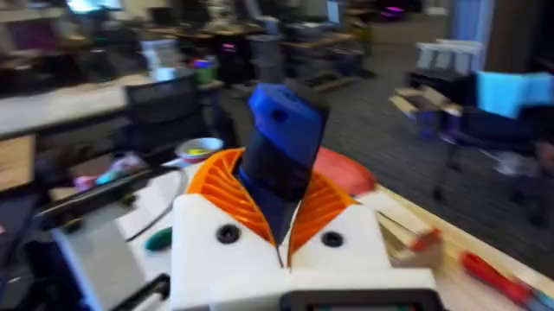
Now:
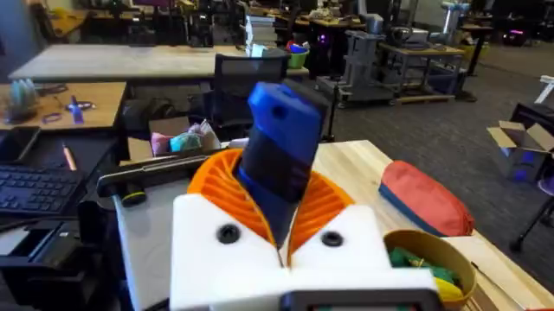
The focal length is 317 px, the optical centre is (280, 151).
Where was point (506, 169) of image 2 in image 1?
[415, 130]
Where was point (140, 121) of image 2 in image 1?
[58, 170]
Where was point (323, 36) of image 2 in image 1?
[230, 45]
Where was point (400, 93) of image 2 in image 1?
[314, 84]
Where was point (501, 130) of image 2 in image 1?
[402, 98]
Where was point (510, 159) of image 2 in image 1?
[416, 121]
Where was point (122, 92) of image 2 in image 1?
[32, 145]
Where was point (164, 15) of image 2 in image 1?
[52, 56]
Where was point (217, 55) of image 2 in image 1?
[126, 87]
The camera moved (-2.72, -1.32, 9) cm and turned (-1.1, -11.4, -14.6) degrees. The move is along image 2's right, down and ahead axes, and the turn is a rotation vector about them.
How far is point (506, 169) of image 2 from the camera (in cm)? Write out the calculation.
Same point in image 1: (415, 130)
Lens distortion: small
Without the rotation = (415, 130) rotated by (1.1, 11.4, 14.6) degrees = (499, 169)
Shift in x = 499 - 506 = -7 px, too small to triangulate
Estimated depth ~ 274.3 cm
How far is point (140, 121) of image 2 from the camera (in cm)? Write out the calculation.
Same point in image 1: (58, 170)
Lens distortion: small
Without the rotation = (58, 170) rotated by (1.1, 11.4, 14.6) degrees = (144, 119)
Shift in x = 144 - 140 = 4 px, too small to triangulate
Estimated depth ~ 171.4 cm
